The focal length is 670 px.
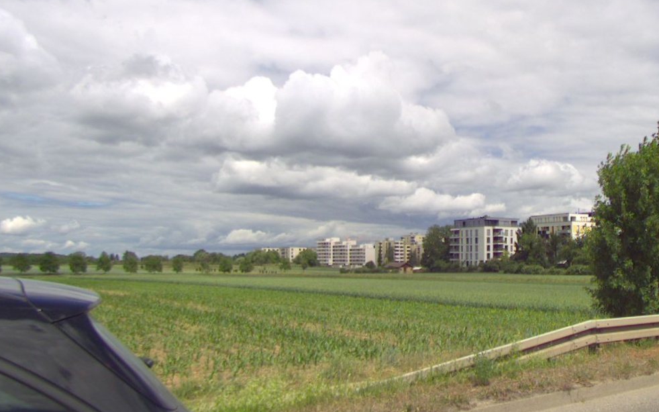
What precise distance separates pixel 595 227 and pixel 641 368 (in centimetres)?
345

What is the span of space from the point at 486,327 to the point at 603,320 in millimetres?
14795

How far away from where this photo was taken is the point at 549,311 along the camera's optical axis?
31.7 meters

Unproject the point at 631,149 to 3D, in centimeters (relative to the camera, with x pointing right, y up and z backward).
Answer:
(535, 99, -1135)

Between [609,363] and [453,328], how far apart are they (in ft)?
54.1

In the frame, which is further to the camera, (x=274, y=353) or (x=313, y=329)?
(x=313, y=329)

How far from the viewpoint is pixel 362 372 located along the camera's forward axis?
14562 millimetres

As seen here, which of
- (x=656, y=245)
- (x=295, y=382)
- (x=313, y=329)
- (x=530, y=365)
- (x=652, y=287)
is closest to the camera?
(x=530, y=365)

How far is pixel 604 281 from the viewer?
33.4ft

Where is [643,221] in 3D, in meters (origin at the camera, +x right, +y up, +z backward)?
(4.91, -0.21, -9.91)

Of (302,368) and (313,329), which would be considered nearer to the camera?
(302,368)

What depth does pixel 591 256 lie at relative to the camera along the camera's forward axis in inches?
406

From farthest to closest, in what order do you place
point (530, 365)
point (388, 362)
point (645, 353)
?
point (388, 362) > point (645, 353) > point (530, 365)

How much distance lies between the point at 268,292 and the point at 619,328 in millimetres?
48387

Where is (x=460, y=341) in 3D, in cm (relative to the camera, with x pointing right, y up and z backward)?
(409, -405, -2013)

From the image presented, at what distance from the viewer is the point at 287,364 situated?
668 inches

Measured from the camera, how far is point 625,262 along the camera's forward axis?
32.9 feet

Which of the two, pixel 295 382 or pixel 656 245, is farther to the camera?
pixel 295 382

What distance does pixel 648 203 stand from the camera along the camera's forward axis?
9.78 metres

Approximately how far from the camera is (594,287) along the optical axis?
10395mm

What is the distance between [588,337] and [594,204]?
10.4ft

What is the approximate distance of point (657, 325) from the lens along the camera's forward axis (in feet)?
30.0

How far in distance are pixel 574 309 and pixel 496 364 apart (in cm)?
2796
